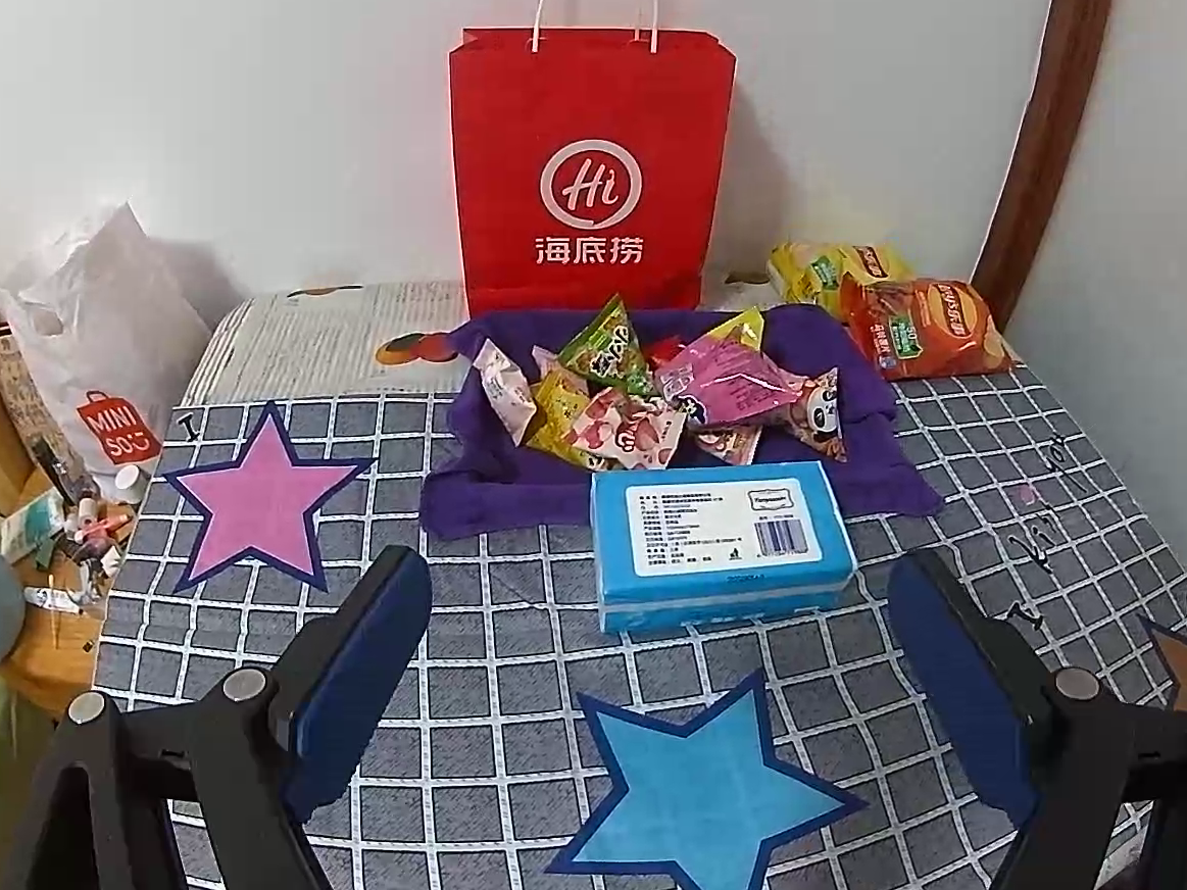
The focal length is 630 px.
closer to camera (the grey checked cover vs the pink star)	grey checked cover
grip width for the blue box (mm)	98
distance from the grey checked cover near (480, 772) to the red paper bag near (588, 136) (mm)	451
